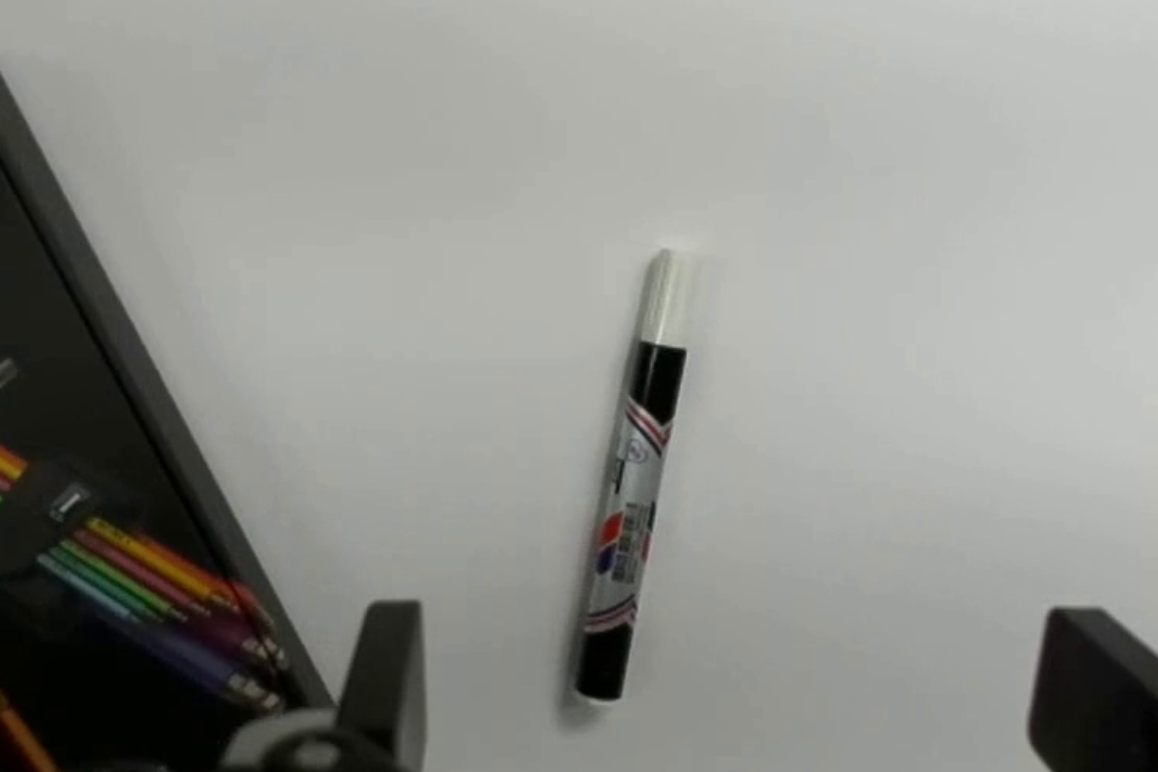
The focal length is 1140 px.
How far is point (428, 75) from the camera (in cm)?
33.3
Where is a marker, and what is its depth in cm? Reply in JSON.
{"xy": [631, 482], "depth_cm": 35.8}
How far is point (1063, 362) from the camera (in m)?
0.370
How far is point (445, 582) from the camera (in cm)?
37.0
